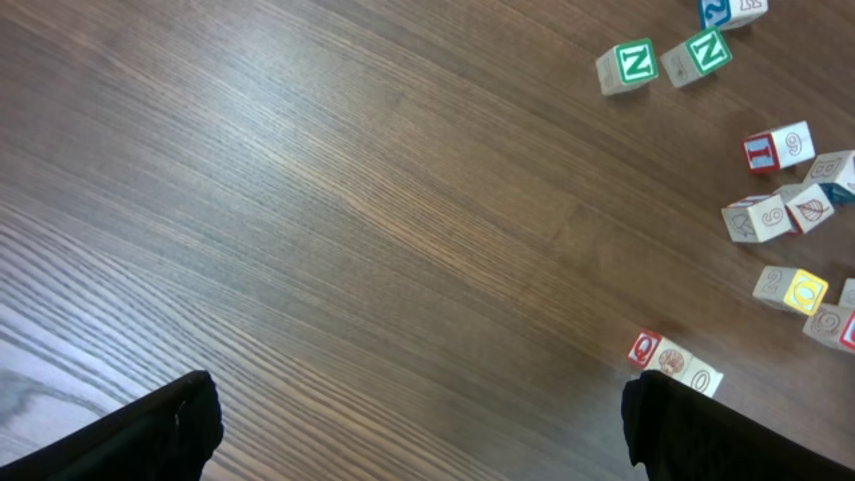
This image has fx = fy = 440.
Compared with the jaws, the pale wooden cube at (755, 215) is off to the right.
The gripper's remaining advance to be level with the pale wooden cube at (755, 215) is 9 inches.
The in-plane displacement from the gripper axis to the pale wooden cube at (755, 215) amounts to 10 inches to the right and 2 inches down.
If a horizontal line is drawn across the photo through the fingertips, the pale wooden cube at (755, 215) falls above it.
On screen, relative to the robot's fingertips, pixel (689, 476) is lower.
